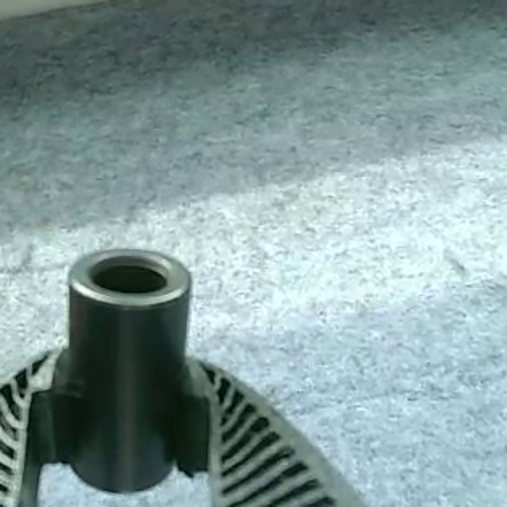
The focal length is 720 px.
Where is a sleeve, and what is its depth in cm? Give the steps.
Position in the image: (127, 329)
Edge pixels: (55, 371), (189, 371)
Size in the image = 189 - 55 = 134 px
Physical size ≈ 2.2 cm
Depth = focal length * physical size / size in the image = 720 * 2.2 / 134 = 11.8 cm
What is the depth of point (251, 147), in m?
0.340
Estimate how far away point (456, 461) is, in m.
0.226
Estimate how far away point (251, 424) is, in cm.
10.6
